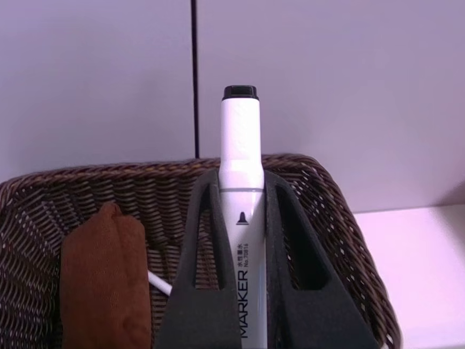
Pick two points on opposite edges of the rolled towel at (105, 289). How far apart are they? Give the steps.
True size ~ 7.3 cm
Endpoints: (60, 289), (149, 290)
Size in pixels = sqrt((149 - 60)**2 + (290 - 289)**2) = 89 px
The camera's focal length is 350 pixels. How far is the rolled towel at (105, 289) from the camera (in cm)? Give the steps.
Depth = focal length * true size / size in pixels = 350 * 7.3 / 89 = 28.7 cm
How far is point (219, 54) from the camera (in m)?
0.246
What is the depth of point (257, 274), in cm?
12.0
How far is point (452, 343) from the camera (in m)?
0.320
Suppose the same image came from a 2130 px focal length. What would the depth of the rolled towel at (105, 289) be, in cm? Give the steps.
Depth = focal length * true size / size in pixels = 2130 * 7.3 / 89 = 174.7 cm
